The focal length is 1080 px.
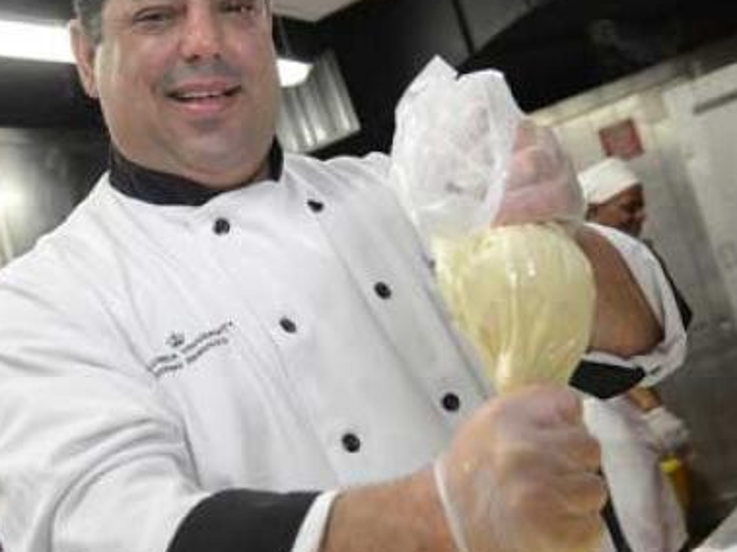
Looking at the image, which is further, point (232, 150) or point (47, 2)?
point (47, 2)

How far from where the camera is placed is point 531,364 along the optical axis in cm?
90

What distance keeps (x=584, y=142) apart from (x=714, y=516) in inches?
82.7

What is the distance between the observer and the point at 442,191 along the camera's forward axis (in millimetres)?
972

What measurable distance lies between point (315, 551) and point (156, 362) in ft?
1.62

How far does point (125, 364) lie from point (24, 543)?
0.26 metres

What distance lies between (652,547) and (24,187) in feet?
11.7

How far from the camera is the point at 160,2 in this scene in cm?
132

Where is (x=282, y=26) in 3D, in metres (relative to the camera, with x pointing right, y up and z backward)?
(-0.46, 1.35, -5.90)

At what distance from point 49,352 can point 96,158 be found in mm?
4652

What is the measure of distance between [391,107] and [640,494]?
3.39 metres

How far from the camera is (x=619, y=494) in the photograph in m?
2.95

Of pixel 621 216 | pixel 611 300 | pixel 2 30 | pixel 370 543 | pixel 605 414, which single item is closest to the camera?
pixel 370 543

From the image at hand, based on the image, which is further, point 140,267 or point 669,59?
point 669,59

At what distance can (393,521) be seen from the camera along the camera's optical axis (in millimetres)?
813

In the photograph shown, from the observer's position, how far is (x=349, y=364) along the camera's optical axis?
4.29 feet

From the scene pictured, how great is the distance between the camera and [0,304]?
1.25 m

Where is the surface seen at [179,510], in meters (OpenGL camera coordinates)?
(-0.16, -0.19, -0.90)

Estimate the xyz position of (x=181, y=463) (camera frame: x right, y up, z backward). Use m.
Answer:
(-0.19, -0.19, -1.09)

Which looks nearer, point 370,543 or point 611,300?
point 370,543

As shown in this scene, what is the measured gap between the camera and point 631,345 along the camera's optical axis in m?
1.20

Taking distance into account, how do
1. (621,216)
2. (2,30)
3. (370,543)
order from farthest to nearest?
1. (621,216)
2. (2,30)
3. (370,543)

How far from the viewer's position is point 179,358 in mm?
1272
